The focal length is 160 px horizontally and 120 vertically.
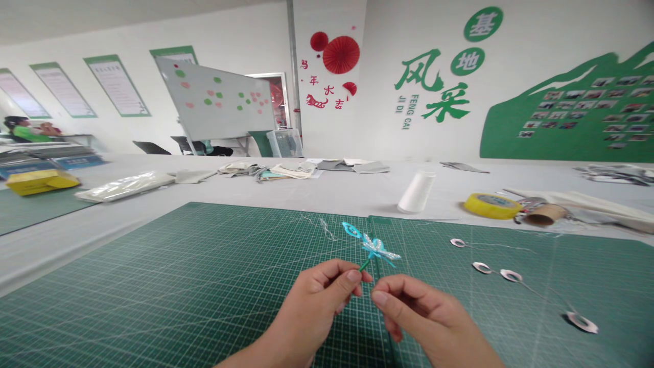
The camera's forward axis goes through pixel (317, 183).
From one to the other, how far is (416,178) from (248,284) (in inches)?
19.37

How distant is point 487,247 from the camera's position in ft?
1.162

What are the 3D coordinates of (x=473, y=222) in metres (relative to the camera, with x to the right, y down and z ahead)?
(0.442, 0.147, 0.448)

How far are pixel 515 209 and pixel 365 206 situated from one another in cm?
43.0

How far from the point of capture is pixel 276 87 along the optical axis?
2896mm

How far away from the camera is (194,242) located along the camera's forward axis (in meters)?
0.384

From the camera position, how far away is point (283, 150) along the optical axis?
2799mm

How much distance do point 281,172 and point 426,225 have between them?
2.176 feet

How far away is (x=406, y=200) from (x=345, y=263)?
37.3cm

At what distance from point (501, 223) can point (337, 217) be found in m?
0.464

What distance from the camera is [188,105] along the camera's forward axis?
5.735 feet

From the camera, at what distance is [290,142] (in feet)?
9.235

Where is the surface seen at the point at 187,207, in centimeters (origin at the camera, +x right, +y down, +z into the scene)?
(-46.4, 11.2, 55.7)

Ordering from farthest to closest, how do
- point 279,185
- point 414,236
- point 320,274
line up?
point 279,185 > point 414,236 > point 320,274

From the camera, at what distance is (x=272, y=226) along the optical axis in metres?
0.426

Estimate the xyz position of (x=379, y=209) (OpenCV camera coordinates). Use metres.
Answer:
(0.195, 0.112, 0.506)

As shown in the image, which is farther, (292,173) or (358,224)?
(292,173)

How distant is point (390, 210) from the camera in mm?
503

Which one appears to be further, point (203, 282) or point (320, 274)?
point (203, 282)

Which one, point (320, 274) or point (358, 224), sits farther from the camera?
point (358, 224)

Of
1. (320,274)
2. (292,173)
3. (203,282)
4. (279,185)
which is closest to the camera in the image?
(320,274)

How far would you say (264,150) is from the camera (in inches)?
99.75

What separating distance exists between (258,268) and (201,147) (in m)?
3.990
